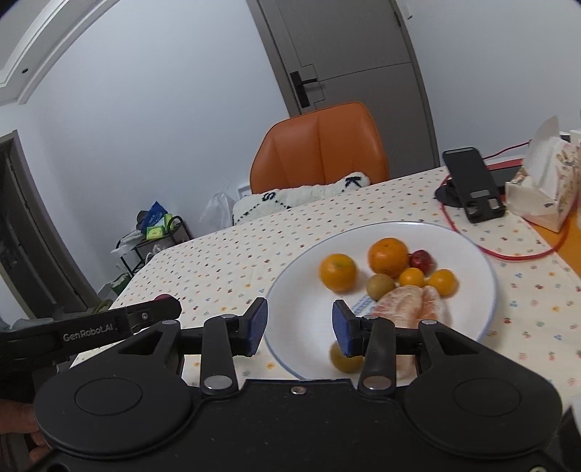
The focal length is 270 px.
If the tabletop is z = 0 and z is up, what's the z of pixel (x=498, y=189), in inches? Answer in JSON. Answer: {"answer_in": 0.7}
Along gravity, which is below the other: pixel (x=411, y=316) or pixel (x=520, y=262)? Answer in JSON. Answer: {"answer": "pixel (x=520, y=262)"}
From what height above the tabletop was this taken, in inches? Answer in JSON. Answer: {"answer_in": 7.4}
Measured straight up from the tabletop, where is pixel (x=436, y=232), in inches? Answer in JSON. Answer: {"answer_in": 1.4}
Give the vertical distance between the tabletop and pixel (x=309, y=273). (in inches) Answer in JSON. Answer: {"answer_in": 0.9}
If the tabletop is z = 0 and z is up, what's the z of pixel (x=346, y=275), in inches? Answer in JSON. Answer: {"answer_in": 1.1}
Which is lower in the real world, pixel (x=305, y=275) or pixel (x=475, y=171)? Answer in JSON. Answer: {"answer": "pixel (x=305, y=275)"}
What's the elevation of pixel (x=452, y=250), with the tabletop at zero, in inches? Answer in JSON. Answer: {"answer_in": 1.1}
